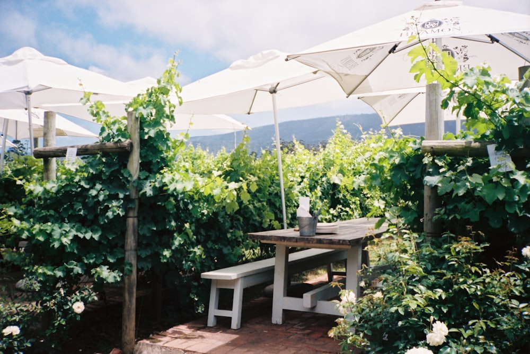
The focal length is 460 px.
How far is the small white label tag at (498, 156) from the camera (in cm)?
264.8
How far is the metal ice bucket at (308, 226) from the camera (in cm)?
382.2
